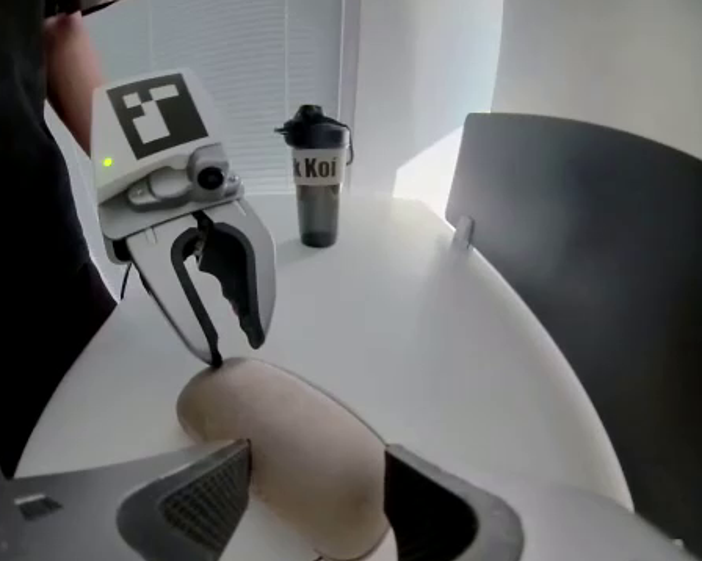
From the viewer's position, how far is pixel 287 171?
29.73 inches

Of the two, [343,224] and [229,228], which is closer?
[229,228]

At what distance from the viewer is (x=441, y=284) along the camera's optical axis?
13.98 inches

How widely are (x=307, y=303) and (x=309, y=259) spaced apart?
0.116 meters

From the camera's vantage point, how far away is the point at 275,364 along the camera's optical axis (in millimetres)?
213

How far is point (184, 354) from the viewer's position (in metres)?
0.209

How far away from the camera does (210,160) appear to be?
131mm

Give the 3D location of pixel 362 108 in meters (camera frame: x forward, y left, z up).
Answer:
(0.646, -0.045, 0.504)

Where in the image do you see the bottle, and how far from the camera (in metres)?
(315, 184), 0.355 metres

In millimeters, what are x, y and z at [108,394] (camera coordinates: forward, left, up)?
(153, 253, -109)

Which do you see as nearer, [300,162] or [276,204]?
[300,162]

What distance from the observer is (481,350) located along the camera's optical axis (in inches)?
9.81

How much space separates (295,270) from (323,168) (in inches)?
6.20

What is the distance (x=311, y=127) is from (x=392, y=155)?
0.484m

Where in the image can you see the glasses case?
[285, 444]

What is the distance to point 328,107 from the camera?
658mm

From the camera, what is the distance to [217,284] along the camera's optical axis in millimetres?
320

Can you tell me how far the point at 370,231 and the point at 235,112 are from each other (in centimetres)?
59.6

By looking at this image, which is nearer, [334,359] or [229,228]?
[229,228]
